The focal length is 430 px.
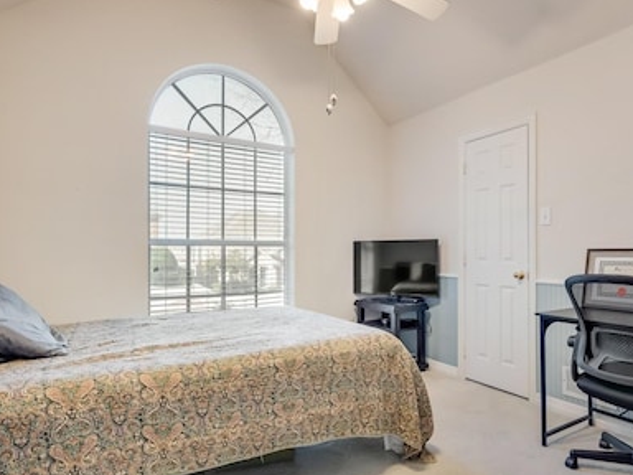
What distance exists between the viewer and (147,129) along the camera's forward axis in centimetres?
357

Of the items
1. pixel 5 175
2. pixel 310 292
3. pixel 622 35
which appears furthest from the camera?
pixel 310 292

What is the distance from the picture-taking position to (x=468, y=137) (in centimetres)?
362

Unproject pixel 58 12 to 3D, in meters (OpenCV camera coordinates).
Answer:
(-1.78, -1.59, 3.30)

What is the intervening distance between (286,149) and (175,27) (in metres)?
1.31

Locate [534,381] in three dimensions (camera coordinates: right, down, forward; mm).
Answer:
(1647, 1081, 3019)

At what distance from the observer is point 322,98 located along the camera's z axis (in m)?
4.27

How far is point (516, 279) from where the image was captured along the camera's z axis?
125 inches

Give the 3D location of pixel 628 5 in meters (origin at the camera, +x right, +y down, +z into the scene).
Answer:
(1.86, -1.37, 2.36)

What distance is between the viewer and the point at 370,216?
452 centimetres

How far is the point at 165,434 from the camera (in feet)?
5.75

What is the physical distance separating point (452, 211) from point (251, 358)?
255 cm

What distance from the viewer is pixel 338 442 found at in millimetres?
2559

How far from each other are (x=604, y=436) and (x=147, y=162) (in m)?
3.63

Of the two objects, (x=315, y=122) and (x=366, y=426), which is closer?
(x=366, y=426)

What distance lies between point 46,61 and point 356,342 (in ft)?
9.59

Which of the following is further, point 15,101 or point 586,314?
point 15,101

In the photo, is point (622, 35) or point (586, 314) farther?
point (622, 35)

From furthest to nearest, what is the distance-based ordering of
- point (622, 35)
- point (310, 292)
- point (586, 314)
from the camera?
1. point (310, 292)
2. point (622, 35)
3. point (586, 314)

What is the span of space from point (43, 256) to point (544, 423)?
3.44 meters

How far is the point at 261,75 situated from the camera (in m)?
4.00

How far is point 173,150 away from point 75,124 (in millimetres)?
706

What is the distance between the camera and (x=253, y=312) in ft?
10.3
